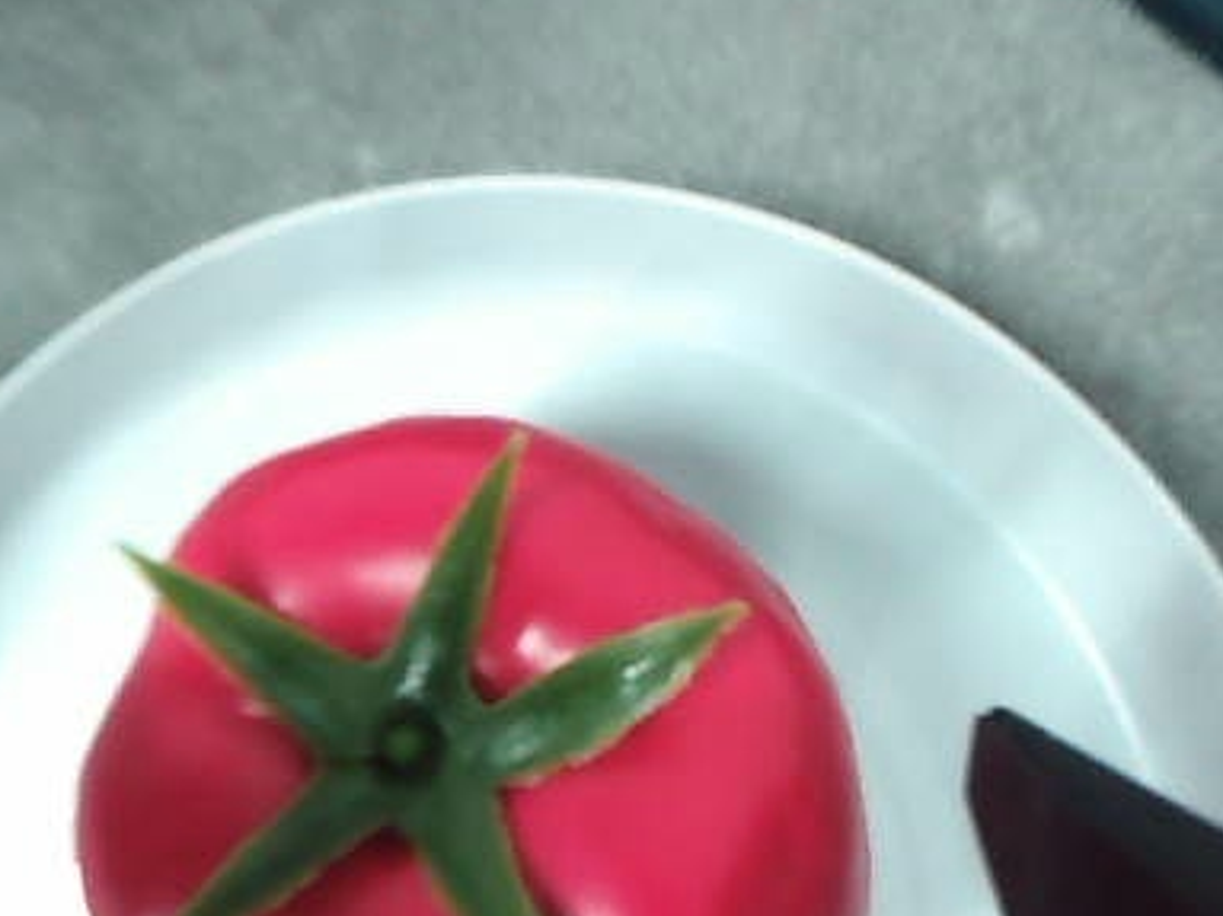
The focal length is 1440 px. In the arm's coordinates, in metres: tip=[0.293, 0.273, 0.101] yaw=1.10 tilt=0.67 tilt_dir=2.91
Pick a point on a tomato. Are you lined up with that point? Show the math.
Tomato: at (480, 802)
Spot straight below the gripper: (468, 759)
Gap right in the image ≈ 0.000 m
Gap up in the image ≈ -0.003 m
Image right, in the arm's axes = (cos(yaw), sin(yaw)) = (cos(1.10), sin(1.10)) = (0.454, 0.891)
Image up, in the arm's axes = (-sin(yaw), cos(yaw)) = (-0.891, 0.454)
Move = gap right · image right + gap up · image up = 0.000 · (0.454, 0.891) + (-0.003) · (-0.891, 0.454) = (0.003, -0.001) m
Goal = tip + move = (0.293, 0.273) + (0.003, -0.001) = (0.296, 0.272) m
Distance to move = √(0.003² + (-0.001)²) = 0.003 m
Lined up (within 0.02 m)? 0.003 < 0.02, so yes
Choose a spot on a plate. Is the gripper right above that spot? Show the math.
Plate: at (1010, 483)
Spot straight below the gripper: (468, 759)
Gap right in the image ≈ 0.058 m
Gap up in the image ≈ 0.036 m
Image right, in the arm's axes = (cos(yaw), sin(yaw)) = (cos(1.10), sin(1.10)) = (0.454, 0.891)
Image up, in the arm's axes = (-sin(yaw), cos(yaw)) = (-0.891, 0.454)
Move = gap right · image right + gap up · image up = 0.058 · (0.454, 0.891) + 0.036 · (-0.891, 0.454) = (-0.006, 0.068) m
Goal = tip + move = (0.293, 0.273) + (-0.006, 0.068) = (0.287, 0.341) m
Distance to move = √((-0.006)² + 0.068²) = 0.068 m
Lined up (within 0.02 m)? 0.068 ≥ 0.02, so no
